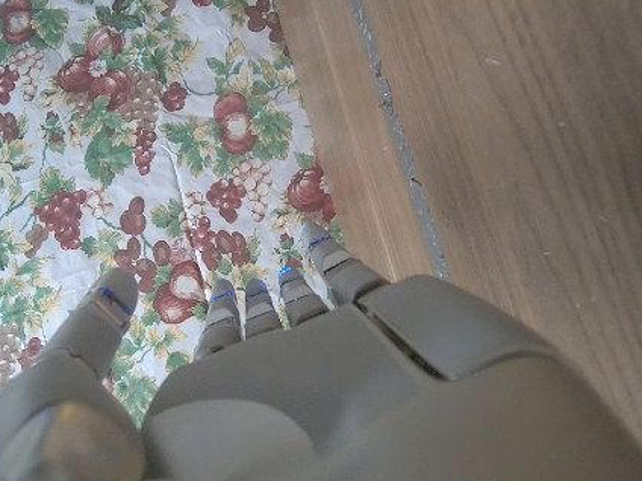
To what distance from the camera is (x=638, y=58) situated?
0.121m

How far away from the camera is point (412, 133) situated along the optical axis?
0.253 m

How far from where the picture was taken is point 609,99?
0.131 metres

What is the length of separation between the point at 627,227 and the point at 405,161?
0.151 metres

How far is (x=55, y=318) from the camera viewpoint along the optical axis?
428mm

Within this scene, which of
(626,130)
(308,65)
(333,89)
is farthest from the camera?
(308,65)

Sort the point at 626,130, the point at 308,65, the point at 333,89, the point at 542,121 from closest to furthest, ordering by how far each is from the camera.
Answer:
the point at 626,130, the point at 542,121, the point at 333,89, the point at 308,65

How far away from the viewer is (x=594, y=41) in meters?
0.130

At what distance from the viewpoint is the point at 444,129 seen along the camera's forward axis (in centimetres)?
21.8

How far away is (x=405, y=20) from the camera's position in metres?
0.225

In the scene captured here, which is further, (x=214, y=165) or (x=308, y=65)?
(x=214, y=165)

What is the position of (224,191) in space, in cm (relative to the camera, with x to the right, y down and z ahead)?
(-15.0, -6.9, 50.2)

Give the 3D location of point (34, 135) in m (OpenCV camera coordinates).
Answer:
(-0.459, -0.157, 0.465)

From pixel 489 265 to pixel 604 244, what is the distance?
0.220 feet

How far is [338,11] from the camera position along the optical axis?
0.317 meters

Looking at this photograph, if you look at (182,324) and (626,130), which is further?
(182,324)

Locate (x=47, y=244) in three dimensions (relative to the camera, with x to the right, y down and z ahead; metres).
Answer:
(-0.414, 0.005, 0.442)

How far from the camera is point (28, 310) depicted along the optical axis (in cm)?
42.3

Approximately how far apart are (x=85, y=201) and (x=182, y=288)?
198 mm

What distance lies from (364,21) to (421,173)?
0.390 feet

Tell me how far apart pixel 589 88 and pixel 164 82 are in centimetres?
54.2

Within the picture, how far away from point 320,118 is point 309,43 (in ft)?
0.280

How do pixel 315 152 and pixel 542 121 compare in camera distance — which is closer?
pixel 542 121
